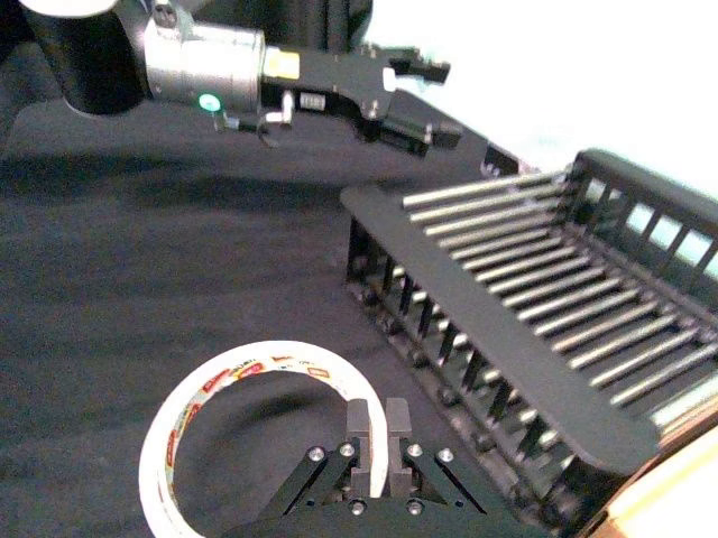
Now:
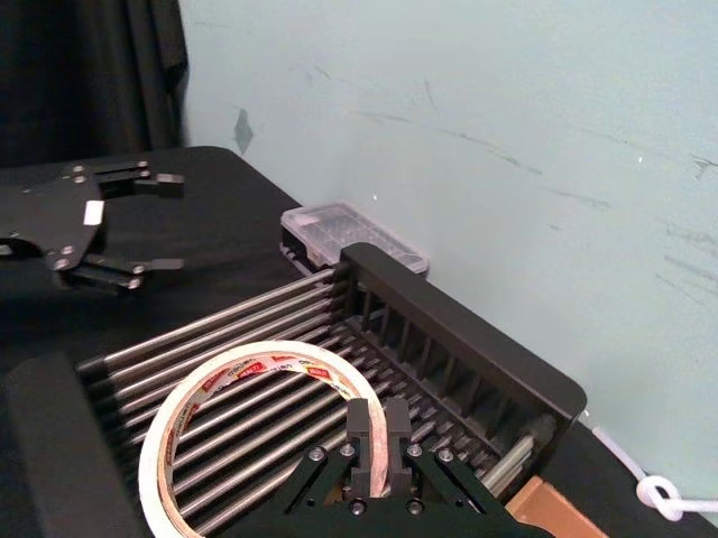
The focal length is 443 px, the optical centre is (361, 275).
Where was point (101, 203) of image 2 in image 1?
[393, 74]
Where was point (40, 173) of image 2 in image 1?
hidden
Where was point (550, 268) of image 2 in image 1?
out of view
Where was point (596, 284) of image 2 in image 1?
out of view
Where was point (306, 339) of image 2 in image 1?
[528, 236]
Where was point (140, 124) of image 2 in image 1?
hidden
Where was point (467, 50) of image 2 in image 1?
out of view
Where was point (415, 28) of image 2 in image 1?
out of view
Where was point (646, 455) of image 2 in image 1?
out of view
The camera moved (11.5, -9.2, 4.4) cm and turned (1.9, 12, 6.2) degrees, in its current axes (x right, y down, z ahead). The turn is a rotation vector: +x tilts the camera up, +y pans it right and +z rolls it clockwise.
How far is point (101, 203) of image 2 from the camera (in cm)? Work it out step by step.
Match in image 1: (393, 74)
Lens distortion: small
With the camera's turn undone = (393, 74) rotated by (-1.9, -12, -6.2) degrees = (279, 92)
Shift in x = 279 − 101 = 178 px
Pixels from centre = 279 − 361 = -82 px
Depth = (focal length × move right − pixels from centre × move ahead) / shift = (443 × 11.5 − (-82) × 4.4) / 178 = (5094.5 − (-360.8)) / 178 = 5455.3 / 178 = 30.6 cm
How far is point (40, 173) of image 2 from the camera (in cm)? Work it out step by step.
Match in image 1: hidden, so can't triangulate
Depth by eye ≈ 65.1 cm
